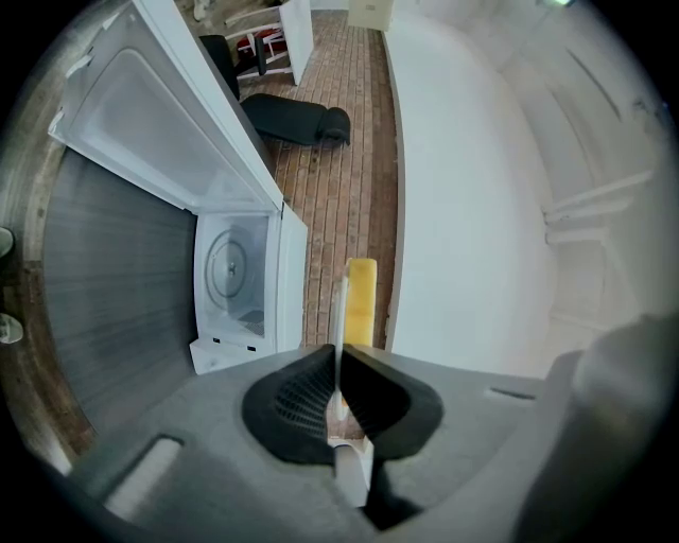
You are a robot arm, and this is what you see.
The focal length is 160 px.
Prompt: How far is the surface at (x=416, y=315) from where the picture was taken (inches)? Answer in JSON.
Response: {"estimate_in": 27.9}

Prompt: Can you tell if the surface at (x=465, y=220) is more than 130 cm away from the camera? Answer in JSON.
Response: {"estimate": false}

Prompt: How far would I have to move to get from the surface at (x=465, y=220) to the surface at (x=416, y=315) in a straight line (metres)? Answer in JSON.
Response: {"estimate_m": 0.564}

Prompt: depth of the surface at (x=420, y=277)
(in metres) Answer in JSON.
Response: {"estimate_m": 0.701}

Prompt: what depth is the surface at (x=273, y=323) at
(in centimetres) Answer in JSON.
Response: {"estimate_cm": 32.6}

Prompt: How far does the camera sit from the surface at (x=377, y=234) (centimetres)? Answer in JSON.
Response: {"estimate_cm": 82.5}

